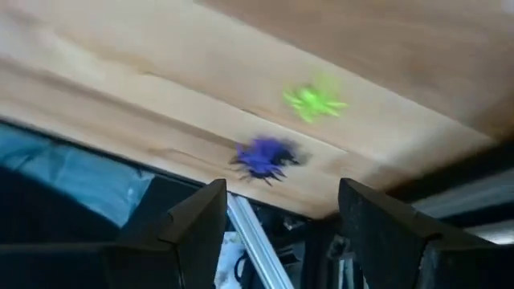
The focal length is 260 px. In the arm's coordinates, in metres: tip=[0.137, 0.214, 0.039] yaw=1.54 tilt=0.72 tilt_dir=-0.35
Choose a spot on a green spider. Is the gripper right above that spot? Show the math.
Green spider: pixel (312, 102)
Spot straight below the gripper: (307, 105)
Offset right in the image ~ 0.002 m
Offset up in the image ~ 0.002 m
Image right, in the arm's axes = (cos(yaw), sin(yaw)) = (cos(1.54), sin(1.54)) = (0.031, 1.000)
Image up, in the arm's axes = (-sin(yaw), cos(yaw)) = (-1.000, 0.031)
Move = offset right * image right + offset up * image up = 0.002 * (0.031, 1.000) + 0.002 * (-1.000, 0.031) = (-0.002, 0.002) m
Goal = tip + move = (0.137, 0.214) + (-0.002, 0.002) = (0.135, 0.216) m
Distance to move = sqrt((-0.002)**2 + 0.002**2) = 0.003 m
Lined up (within 0.02 m)? 0.003 < 0.02, so yes
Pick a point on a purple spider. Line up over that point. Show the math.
Purple spider: pixel (263, 156)
Spot straight below the gripper: (307, 105)
Offset right in the image ~ -0.021 m
Offset up in the image ~ -0.054 m
Image right, in the arm's axes = (cos(yaw), sin(yaw)) = (cos(1.54), sin(1.54)) = (0.031, 1.000)
Image up, in the arm's axes = (-sin(yaw), cos(yaw)) = (-1.000, 0.031)
Move = offset right * image right + offset up * image up = -0.021 * (0.031, 1.000) + (-0.054) * (-1.000, 0.031) = (0.053, -0.023) m
Goal = tip + move = (0.137, 0.214) + (0.053, -0.023) = (0.190, 0.191) m
Distance to move = sqrt(0.053**2 + (-0.023)**2) = 0.058 m
Lined up before moving (within 0.02 m)? 0.058 >= 0.02, so no
